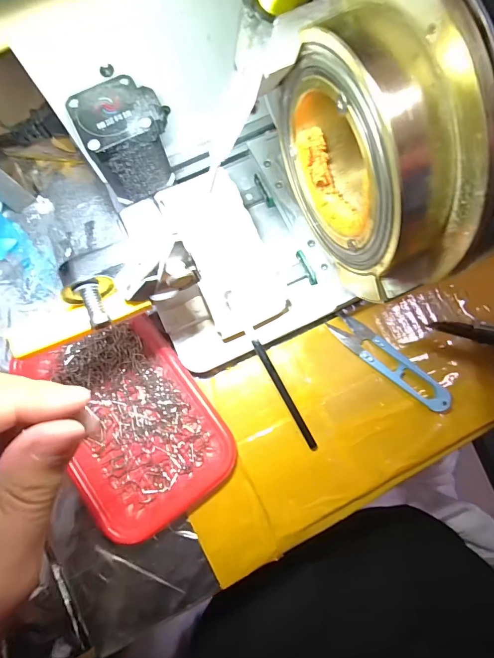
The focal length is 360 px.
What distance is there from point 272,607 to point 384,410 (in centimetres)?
19.2

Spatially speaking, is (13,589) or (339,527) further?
(339,527)

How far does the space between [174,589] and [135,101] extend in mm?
313

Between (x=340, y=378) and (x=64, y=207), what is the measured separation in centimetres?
27.3

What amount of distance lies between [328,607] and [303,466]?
139mm

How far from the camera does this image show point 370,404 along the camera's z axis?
26.8 cm

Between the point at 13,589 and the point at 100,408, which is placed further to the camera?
the point at 100,408

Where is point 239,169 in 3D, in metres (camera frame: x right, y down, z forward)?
(-0.006, -0.131, 0.295)

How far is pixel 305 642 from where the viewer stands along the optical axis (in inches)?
11.20

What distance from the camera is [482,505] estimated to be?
434 millimetres

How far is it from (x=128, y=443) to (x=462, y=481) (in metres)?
0.417

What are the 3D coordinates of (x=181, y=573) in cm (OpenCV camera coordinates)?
(-4.6, 17.1, 25.0)

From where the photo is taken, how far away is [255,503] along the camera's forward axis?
0.845ft

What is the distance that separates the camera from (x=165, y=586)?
0.250m

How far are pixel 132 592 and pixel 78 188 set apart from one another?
1.055 ft

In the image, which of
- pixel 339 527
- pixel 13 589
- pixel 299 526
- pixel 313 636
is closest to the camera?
pixel 13 589

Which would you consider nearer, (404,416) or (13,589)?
(13,589)

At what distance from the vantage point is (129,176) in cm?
22.6

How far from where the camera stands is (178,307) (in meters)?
0.259

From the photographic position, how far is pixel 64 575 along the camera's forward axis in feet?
0.843

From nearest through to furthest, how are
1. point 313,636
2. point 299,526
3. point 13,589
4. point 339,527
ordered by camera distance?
point 13,589 → point 299,526 → point 313,636 → point 339,527

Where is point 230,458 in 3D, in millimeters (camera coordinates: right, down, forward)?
(-12, 95, 263)

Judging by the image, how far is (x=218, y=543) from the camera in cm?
25.4
